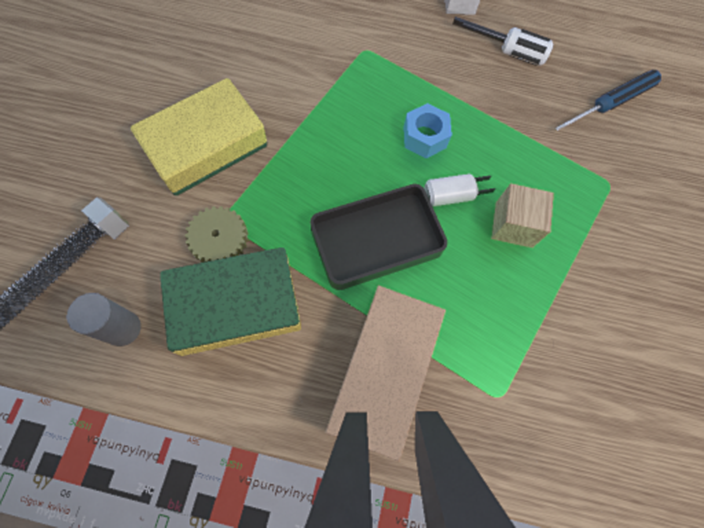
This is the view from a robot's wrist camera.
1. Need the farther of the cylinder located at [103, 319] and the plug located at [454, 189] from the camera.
Probably the plug.
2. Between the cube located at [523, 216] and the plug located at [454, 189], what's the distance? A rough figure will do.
6cm
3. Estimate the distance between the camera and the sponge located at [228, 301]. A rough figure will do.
The depth is 34cm.
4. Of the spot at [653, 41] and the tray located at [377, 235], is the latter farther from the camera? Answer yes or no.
No
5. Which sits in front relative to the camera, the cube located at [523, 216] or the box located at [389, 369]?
The box is closer.
